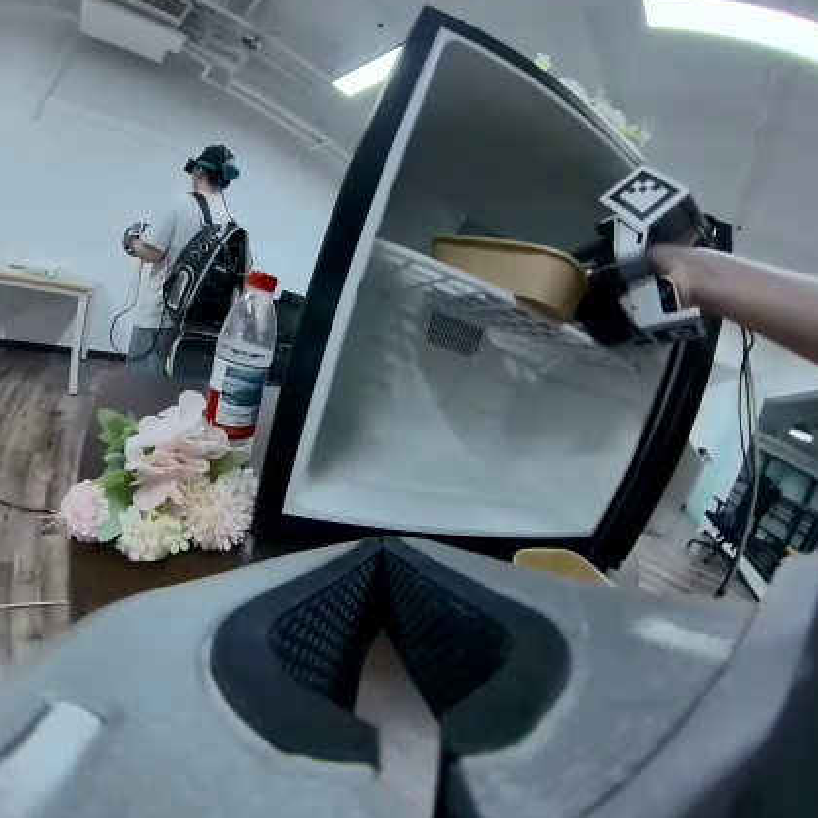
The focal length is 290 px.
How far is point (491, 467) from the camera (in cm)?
46.9
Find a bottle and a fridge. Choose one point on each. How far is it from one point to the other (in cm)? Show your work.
Bottle: pixel (248, 334), depth ≈ 30.2 cm
Fridge: pixel (450, 414), depth ≈ 46.8 cm
Offset across the image ≈ 27.2 cm
Depth offset = 46.8 − 30.2 = 16.6 cm
Distance = √(offset across the image² + depth offset²) = √(27.2² + 16.6²) = 31.9 cm
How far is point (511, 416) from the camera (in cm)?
49.4
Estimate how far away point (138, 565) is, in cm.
15.8
